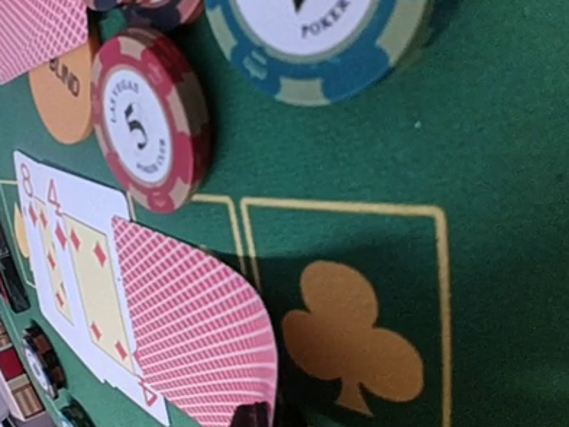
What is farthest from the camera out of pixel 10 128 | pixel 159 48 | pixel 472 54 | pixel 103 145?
pixel 10 128

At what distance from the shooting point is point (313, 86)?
0.065 meters

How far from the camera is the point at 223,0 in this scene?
70 millimetres

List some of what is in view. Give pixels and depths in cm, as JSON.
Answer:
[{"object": "green mat", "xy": [513, 255], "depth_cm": 6.3}, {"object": "face-up cards", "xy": [77, 271], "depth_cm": 17.0}, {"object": "pink-backed card", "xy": [197, 329], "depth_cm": 11.9}]

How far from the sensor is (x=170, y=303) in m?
0.126

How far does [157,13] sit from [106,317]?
0.113 m

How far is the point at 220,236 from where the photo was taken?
10.5cm

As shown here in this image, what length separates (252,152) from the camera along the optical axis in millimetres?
91

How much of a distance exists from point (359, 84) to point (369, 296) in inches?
1.51

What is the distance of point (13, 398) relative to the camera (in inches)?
12.94

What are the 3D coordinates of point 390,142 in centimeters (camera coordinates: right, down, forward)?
(1.6, -1.0, 7.1)

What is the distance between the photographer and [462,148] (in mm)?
64

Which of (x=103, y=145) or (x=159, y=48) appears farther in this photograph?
(x=103, y=145)

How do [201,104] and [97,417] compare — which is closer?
[201,104]

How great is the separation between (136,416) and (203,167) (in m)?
0.131

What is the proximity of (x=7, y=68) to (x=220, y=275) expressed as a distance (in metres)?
0.123

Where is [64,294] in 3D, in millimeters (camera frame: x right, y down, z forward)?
(-91, 35, 189)

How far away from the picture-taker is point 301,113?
0.263ft
